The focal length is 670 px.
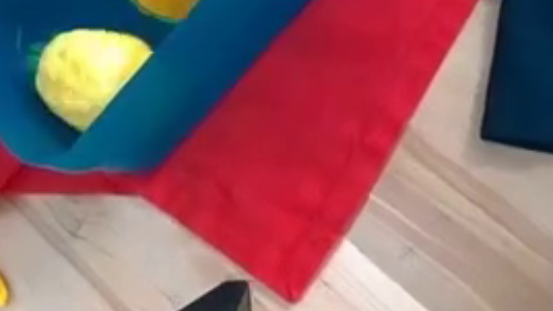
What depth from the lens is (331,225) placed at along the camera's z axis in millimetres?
277

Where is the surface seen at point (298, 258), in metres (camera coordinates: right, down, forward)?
(0.010, 0.043, 0.279)

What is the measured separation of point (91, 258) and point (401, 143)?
0.497ft

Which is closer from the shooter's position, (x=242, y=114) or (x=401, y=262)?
(x=401, y=262)

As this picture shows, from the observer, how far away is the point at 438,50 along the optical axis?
0.912 ft

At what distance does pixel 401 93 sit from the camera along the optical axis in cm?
27.9

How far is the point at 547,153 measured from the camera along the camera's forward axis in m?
0.252

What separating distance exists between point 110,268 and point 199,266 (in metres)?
0.044

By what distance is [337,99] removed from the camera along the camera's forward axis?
0.950 feet

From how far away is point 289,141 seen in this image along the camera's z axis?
0.293 metres

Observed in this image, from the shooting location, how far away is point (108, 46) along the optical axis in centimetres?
28.5

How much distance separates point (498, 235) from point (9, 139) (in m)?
0.190

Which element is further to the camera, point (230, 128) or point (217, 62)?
point (230, 128)

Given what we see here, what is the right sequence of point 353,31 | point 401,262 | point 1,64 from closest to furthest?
point 401,262, point 353,31, point 1,64

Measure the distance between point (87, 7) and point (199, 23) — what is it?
0.116m

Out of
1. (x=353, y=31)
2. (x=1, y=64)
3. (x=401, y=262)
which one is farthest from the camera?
(x=1, y=64)

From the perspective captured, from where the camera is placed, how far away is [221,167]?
302 mm

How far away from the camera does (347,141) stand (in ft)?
0.930

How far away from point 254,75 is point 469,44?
96 millimetres

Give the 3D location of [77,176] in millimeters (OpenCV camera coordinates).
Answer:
(-93, 10, 329)

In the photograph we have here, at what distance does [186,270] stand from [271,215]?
0.045m

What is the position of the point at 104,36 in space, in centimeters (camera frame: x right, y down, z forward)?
(-7.0, -4.9, 28.8)
